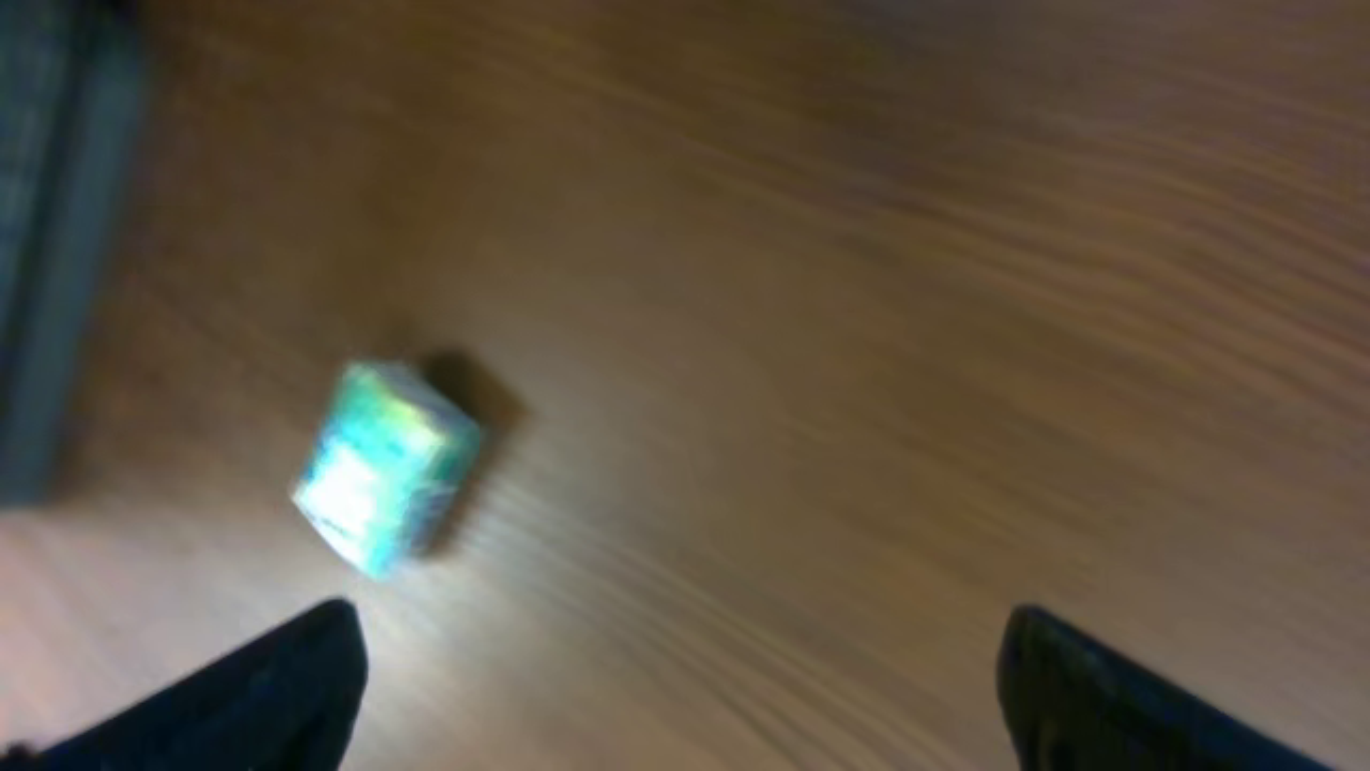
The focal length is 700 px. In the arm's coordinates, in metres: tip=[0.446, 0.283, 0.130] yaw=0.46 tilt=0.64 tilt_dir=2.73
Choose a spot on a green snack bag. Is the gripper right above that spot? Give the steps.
Green snack bag: at (397, 448)
Going straight down, the gripper lands at: (867, 513)
Offset right in the picture ≈ -0.174 m
Offset up in the picture ≈ 0.017 m
Picture right, in the arm's axes = (cos(yaw), sin(yaw)) = (cos(0.46), sin(0.46)) = (0.896, 0.444)
Picture up, in the arm's axes = (-sin(yaw), cos(yaw)) = (-0.444, 0.896)
Move = offset right × picture right + offset up × picture up = -0.174 × (0.896, 0.444) + 0.017 × (-0.444, 0.896) = (-0.163, -0.062) m
New position = tip + move = (0.446, 0.283) + (-0.163, -0.062) = (0.283, 0.221) m
Distance to move = √((-0.163)² + (-0.062)²) = 0.174 m
Lined up (within 0.02 m)? 0.174 ≥ 0.02, so no
